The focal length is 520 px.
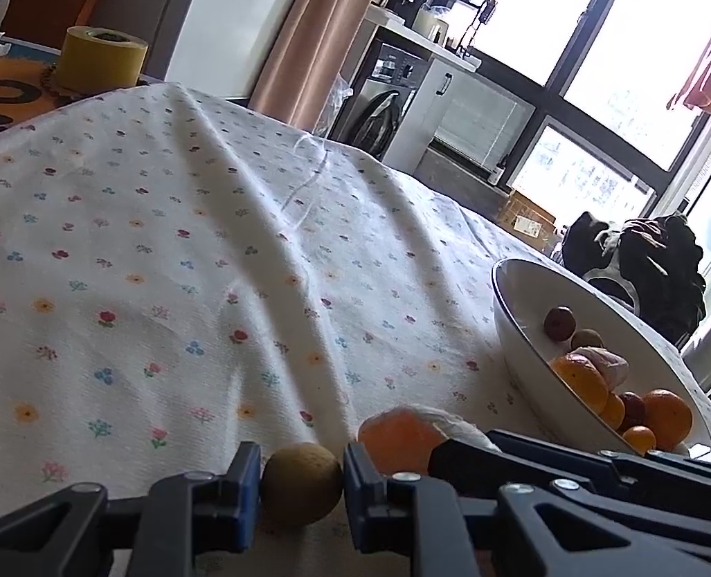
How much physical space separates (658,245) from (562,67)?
176.4 cm

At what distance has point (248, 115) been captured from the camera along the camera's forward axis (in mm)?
503

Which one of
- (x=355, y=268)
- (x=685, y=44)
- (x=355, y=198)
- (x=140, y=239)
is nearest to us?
(x=140, y=239)

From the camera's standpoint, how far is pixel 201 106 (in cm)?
47.1

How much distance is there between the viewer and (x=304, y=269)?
27.4 centimetres

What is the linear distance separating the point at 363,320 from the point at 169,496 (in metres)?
0.194

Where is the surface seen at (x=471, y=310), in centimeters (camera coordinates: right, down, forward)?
(7.9, 1.4, 34.4)

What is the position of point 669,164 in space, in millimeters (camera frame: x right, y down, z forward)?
(1722, -705, 2382)

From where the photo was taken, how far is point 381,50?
5.264 feet

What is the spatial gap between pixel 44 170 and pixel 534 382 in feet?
0.958

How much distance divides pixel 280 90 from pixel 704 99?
173.2cm

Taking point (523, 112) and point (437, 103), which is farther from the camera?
point (523, 112)

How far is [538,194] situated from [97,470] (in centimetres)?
294.7

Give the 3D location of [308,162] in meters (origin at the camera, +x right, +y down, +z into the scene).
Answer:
(-0.041, -0.114, 0.458)

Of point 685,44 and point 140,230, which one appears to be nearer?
point 140,230

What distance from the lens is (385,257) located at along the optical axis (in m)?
0.355

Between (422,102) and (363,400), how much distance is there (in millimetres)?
2293

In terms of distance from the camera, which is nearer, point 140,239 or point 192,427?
point 192,427

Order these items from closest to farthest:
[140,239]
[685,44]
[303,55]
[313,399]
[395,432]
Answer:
[395,432]
[313,399]
[140,239]
[303,55]
[685,44]

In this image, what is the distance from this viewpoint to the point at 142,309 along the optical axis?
0.199 meters

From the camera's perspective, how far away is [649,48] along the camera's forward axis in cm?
222.9

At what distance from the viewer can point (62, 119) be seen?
0.954ft

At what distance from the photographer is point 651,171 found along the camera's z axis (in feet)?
8.002
